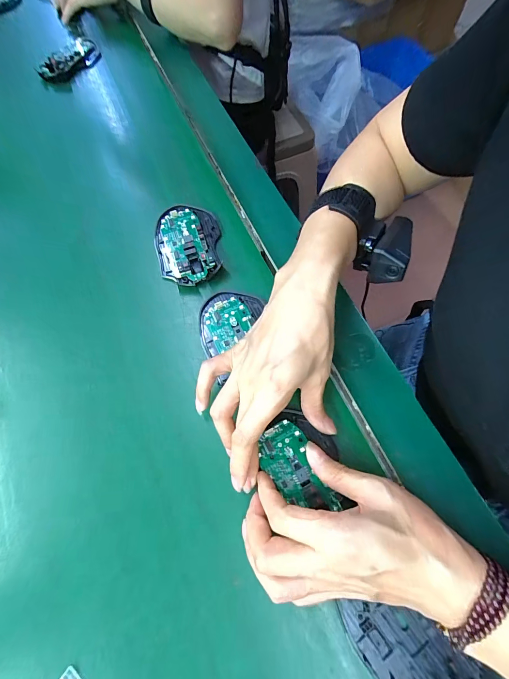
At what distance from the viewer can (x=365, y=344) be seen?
0.974ft

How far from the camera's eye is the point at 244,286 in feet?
1.08

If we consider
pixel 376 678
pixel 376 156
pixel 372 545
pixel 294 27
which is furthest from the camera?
pixel 294 27

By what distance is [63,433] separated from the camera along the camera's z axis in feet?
0.93

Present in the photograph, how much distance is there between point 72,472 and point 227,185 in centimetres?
35.6

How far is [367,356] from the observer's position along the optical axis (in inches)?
11.56

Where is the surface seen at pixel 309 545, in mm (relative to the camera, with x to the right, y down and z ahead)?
(35, 131, 196)

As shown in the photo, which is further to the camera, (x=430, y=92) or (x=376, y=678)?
(x=430, y=92)

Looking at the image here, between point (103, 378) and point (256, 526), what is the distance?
199 mm

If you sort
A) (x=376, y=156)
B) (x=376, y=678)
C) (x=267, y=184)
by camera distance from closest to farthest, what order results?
(x=376, y=678) < (x=376, y=156) < (x=267, y=184)

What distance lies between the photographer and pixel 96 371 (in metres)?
0.31

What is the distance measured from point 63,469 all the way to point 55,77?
22.39 inches

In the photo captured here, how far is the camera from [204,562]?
9.61 inches

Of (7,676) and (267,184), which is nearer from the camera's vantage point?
(7,676)

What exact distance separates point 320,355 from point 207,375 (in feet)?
0.31

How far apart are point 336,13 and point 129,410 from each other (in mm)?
2065

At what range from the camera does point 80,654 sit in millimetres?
226

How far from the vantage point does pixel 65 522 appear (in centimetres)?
25.5

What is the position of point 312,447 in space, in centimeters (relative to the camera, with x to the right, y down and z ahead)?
(4.7, 8.7, 24.8)

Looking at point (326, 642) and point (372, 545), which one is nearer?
point (372, 545)

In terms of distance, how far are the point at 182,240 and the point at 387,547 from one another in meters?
0.33

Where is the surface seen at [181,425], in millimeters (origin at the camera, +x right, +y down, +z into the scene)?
(-68, 81, 288)

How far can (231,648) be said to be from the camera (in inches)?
8.86
